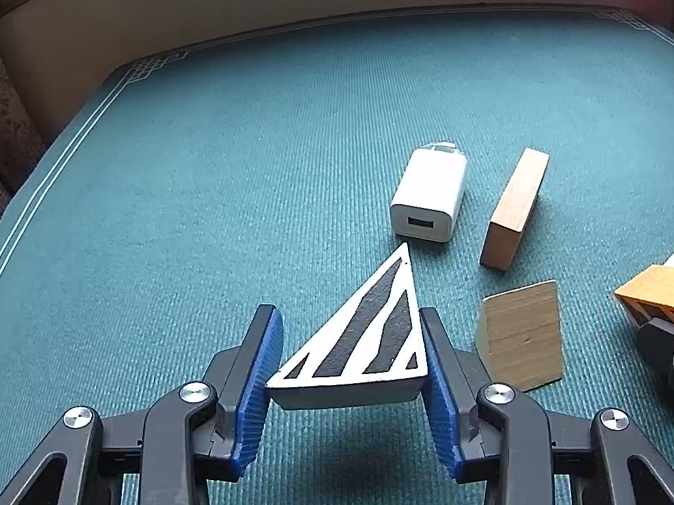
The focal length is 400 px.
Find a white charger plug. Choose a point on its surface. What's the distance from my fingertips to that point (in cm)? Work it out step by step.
Where the fingertips would meet: pixel (343, 316), depth: about 13.1 cm
White charger plug: pixel (425, 207), depth: about 17.3 cm
Forward = object depth - fingertip depth = 17.3 - 13.1 = 4.2 cm
Right of the fingertips: about 3.6 cm
Down from the fingertips: about -3.7 cm
Total distance = sqrt(forward^2 + right^2 + down^2) = sqrt(4.2^2 + 3.6^2 + (-3.7)^2) = 6.7 cm
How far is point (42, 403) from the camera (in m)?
0.136
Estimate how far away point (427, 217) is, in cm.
17.6
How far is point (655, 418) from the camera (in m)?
0.103
